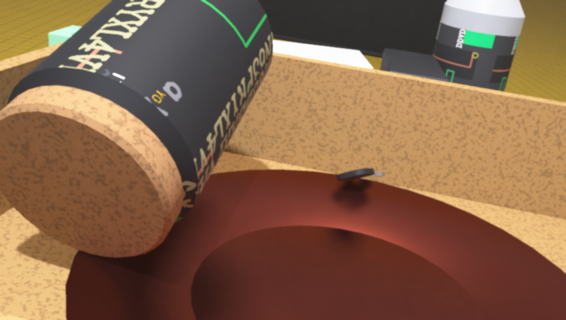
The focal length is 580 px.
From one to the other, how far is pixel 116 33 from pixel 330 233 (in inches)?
5.90

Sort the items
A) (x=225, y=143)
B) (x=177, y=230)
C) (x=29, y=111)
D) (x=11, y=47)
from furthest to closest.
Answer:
1. (x=11, y=47)
2. (x=177, y=230)
3. (x=225, y=143)
4. (x=29, y=111)

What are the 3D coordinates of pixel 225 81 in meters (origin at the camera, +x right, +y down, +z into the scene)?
(-0.024, -0.033, 0.244)

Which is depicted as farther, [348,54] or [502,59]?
[348,54]

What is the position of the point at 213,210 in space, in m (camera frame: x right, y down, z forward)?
(-0.036, 0.026, 0.299)

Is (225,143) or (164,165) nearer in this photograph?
(164,165)

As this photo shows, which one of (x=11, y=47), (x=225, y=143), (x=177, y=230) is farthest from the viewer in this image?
(x=11, y=47)

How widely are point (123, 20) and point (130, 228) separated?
0.082 metres

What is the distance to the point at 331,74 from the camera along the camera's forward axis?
37.0 centimetres

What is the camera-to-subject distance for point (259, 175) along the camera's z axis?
338 millimetres

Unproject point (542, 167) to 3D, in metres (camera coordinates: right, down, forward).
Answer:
(0.162, 0.004, 0.364)

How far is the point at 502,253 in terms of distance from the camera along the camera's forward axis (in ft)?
0.961

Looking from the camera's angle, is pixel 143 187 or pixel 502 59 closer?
pixel 143 187

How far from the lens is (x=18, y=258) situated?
256mm

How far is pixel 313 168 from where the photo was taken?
1.295ft

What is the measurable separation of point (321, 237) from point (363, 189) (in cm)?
5.4

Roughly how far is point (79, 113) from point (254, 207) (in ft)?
0.448

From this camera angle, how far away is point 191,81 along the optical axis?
22.4cm

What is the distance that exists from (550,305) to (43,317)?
211mm

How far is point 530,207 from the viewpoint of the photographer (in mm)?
374

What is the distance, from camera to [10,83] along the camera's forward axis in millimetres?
274

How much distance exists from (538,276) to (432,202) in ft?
0.245

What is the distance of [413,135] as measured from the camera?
1.225 feet
